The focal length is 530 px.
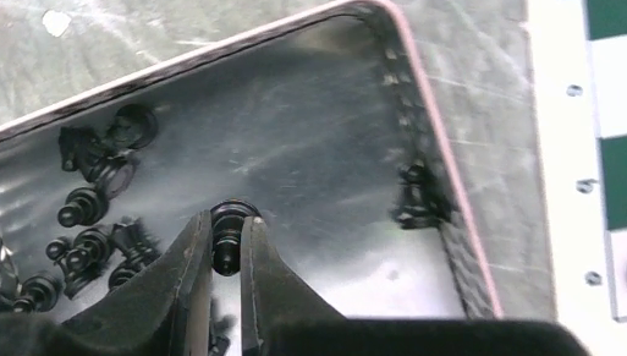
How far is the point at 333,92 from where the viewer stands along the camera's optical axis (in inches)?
8.10

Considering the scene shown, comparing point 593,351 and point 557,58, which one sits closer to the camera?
point 557,58

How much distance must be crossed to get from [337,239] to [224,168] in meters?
0.05

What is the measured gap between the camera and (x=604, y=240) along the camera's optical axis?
0.22 metres

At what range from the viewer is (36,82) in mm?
202

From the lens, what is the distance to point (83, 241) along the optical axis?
0.20 m

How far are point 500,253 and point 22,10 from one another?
21.5cm

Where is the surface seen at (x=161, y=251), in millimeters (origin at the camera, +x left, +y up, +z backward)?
(63, -30, -213)

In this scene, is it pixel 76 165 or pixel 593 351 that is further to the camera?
pixel 593 351

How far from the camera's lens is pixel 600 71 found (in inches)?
8.38

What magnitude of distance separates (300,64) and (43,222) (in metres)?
0.12

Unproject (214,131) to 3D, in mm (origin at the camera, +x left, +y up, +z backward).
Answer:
(39, 18, -205)

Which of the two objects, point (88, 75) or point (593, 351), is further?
point (593, 351)

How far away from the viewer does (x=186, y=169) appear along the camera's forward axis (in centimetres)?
20.8

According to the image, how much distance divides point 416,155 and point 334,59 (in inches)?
1.92

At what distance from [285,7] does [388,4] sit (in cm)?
5.9

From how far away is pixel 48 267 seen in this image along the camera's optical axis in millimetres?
211

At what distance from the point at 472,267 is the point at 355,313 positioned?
56 mm

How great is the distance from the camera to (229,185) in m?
0.21

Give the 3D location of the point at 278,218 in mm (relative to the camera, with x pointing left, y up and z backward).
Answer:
(15, -16, -213)

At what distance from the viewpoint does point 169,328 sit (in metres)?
0.07
